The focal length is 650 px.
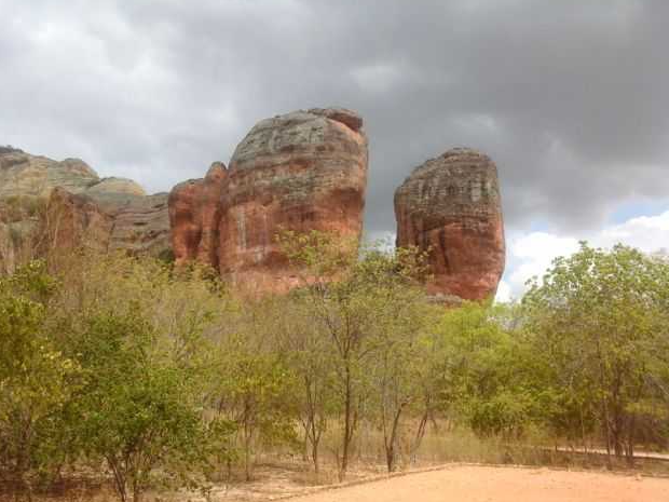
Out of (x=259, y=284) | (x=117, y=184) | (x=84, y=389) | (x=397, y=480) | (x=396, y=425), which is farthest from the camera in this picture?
(x=117, y=184)

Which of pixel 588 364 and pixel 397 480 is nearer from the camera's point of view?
pixel 397 480

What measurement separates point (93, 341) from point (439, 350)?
36.4 ft

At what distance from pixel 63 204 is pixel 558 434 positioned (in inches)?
1123

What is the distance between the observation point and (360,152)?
42302mm

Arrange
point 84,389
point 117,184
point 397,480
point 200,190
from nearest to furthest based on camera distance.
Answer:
point 84,389 → point 397,480 → point 200,190 → point 117,184

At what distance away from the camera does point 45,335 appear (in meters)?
10.3

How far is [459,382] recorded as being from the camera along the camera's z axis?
20718 millimetres

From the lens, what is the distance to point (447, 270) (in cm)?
4250

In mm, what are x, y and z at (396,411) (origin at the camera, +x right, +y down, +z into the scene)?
(1518, 3934, 15948)

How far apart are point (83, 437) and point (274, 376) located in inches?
207

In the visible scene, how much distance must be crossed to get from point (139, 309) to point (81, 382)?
2.34 m

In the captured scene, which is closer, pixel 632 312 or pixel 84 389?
pixel 84 389

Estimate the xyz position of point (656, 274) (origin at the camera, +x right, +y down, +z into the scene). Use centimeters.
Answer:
(910, 67, 1848)

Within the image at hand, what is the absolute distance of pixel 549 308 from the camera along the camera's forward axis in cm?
1905

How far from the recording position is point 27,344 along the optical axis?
7828 mm

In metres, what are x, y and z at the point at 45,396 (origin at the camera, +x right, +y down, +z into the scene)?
(-3.43, 1.73, 7.70)

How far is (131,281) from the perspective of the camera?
18.1 m

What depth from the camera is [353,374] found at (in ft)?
46.3

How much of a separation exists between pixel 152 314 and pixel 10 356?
8.43 m

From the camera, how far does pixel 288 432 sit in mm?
15363

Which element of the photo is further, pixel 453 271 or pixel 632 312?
pixel 453 271

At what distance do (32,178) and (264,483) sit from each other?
5379 centimetres
